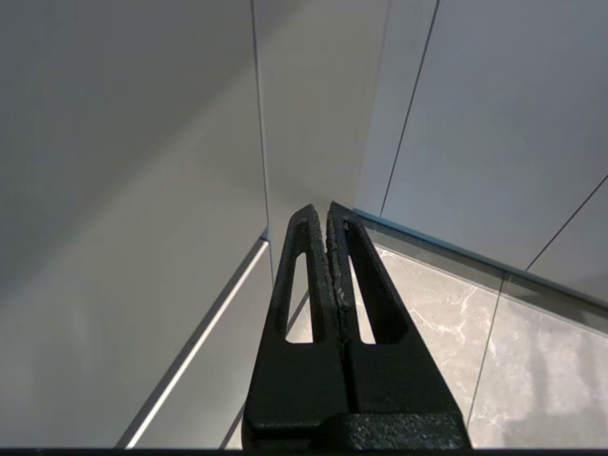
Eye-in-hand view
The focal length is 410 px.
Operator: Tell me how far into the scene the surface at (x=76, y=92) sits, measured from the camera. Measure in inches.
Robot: 6.8in
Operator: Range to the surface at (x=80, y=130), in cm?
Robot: 18.2cm
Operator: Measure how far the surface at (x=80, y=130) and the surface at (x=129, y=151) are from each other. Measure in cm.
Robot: 3.4cm
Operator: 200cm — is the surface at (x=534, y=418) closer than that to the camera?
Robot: Yes
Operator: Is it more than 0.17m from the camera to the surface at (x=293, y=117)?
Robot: Yes
